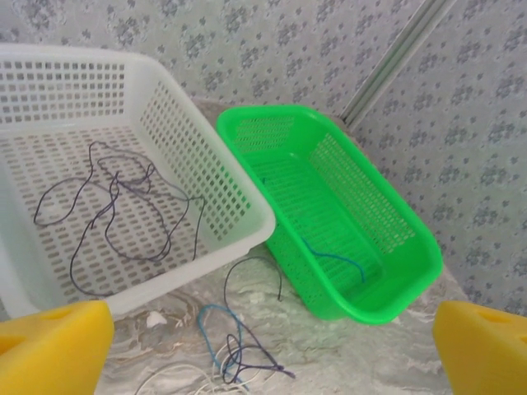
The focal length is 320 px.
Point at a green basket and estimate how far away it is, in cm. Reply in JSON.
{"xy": [338, 207], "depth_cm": 61.5}
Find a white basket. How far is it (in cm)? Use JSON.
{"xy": [68, 98], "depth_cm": 44.4}
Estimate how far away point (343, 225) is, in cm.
59.3
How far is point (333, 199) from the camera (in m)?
0.623
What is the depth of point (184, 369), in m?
0.341
